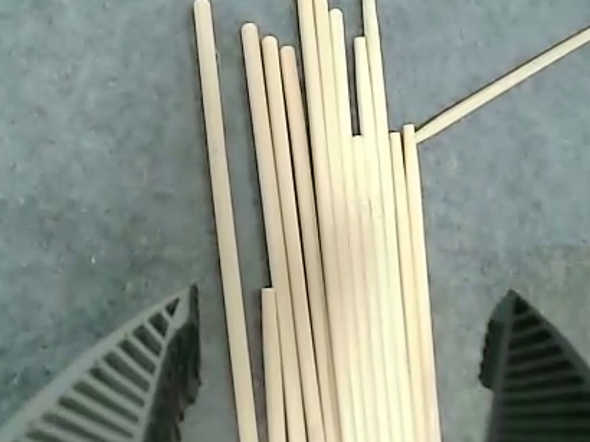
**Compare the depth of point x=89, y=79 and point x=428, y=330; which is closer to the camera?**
point x=89, y=79

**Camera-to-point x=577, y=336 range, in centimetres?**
approximately 30.3cm

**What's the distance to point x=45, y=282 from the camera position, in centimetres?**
approximately 17.7cm

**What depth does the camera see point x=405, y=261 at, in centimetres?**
approximately 24.6cm

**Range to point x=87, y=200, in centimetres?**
approximately 18.6cm

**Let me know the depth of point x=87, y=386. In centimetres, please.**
approximately 9.4cm

